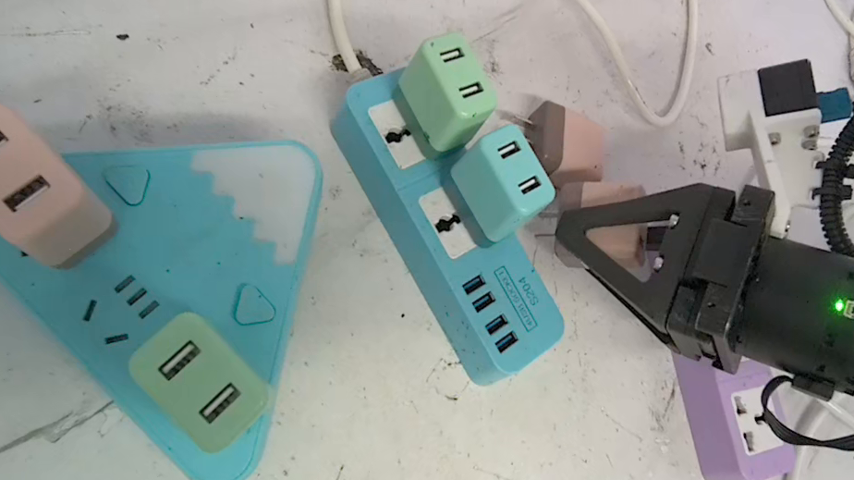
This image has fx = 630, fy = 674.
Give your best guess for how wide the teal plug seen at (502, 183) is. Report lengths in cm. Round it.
Roughly 4 cm.

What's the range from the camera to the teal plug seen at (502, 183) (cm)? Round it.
Roughly 28 cm.

